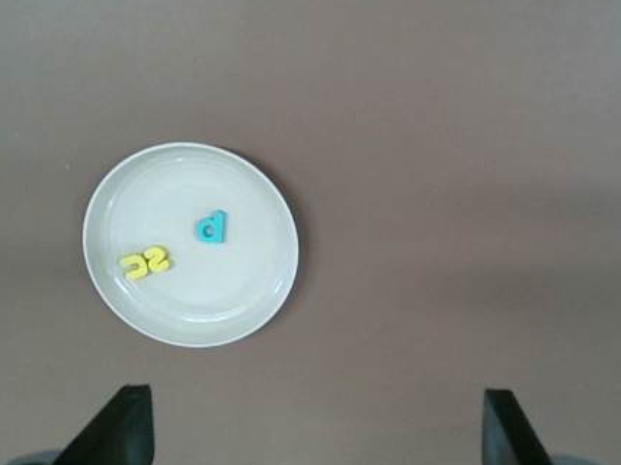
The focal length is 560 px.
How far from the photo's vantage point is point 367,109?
509 mm

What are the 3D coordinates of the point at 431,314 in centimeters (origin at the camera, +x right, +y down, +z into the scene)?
(12.2, 8.2, 56.4)

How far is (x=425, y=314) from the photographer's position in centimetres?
56.4

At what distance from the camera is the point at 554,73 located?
1.595ft

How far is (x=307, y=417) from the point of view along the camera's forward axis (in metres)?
0.61

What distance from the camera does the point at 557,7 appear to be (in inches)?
18.47

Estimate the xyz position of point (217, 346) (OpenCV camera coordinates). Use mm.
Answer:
(-94, 115, 591)

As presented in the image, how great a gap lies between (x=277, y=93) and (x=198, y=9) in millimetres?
100

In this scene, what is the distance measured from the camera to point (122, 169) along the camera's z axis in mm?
520

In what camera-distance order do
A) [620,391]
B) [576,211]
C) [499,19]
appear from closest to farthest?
1. [499,19]
2. [576,211]
3. [620,391]

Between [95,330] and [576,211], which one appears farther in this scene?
[95,330]

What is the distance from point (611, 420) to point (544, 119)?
1.099 ft

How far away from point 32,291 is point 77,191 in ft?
0.38

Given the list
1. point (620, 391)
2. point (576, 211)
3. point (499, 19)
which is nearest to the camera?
point (499, 19)

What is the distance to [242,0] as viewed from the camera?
19.23 inches

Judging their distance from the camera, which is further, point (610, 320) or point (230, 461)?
point (230, 461)

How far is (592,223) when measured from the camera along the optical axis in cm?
52.4

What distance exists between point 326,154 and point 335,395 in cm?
25.5

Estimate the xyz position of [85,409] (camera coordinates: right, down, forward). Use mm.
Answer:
(-235, 184, 622)

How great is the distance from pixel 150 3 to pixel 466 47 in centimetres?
28.2

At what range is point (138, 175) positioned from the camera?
53.3 cm

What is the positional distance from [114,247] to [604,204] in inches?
18.65

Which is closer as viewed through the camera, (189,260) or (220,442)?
(189,260)
